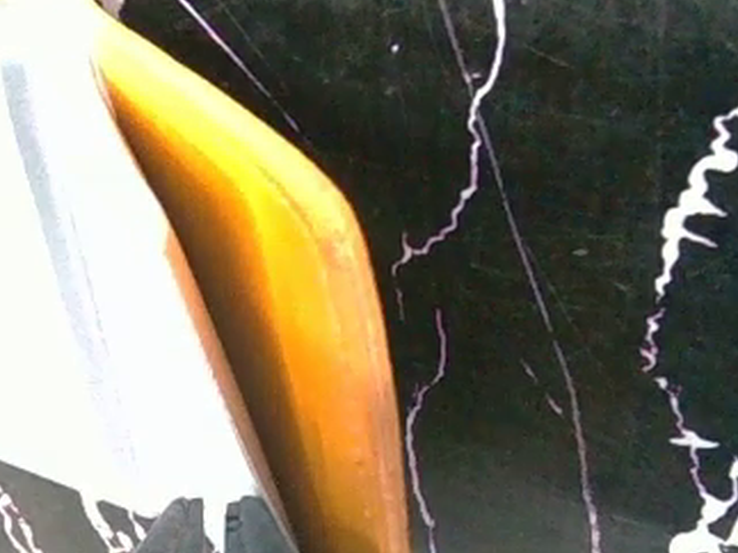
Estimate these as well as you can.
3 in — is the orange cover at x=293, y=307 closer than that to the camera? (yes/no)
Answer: No
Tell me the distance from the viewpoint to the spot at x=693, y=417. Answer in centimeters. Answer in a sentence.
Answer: Looking through the camera, the spot at x=693, y=417 is about 13.2 cm away.
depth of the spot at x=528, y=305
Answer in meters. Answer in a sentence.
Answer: The depth of the spot at x=528, y=305 is 0.135 m.
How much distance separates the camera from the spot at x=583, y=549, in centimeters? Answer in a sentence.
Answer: Looking through the camera, the spot at x=583, y=549 is about 15.3 cm away.
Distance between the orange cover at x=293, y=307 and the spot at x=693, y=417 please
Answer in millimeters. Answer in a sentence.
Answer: The orange cover at x=293, y=307 and the spot at x=693, y=417 sit about 53 mm from each other.
